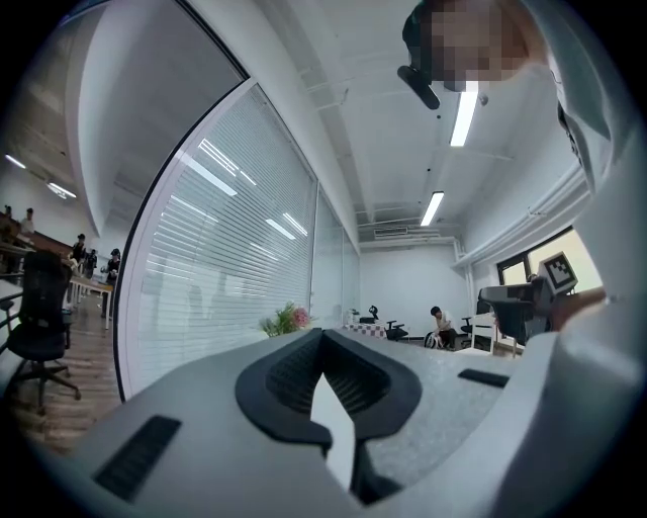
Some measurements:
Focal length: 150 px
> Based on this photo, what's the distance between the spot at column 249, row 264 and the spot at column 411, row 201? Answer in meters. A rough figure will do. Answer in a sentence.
That's roughly 3.8 m.
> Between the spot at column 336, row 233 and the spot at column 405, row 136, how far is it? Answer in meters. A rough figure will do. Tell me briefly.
Estimated: 1.9 m.
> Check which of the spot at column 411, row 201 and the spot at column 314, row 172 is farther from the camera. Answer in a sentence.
The spot at column 411, row 201 is deeper.
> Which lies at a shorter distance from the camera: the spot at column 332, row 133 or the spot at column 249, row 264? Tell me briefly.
The spot at column 249, row 264.
